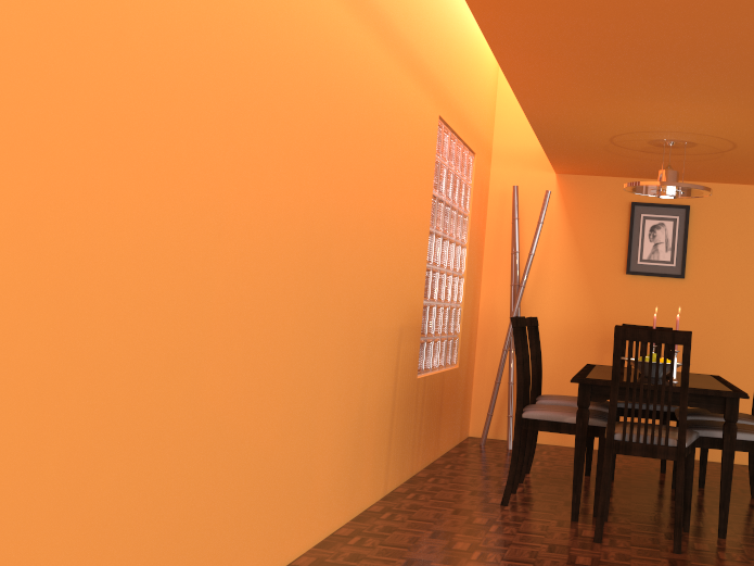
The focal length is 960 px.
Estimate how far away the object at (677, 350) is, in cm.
410.8
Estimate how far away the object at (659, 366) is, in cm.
437.5
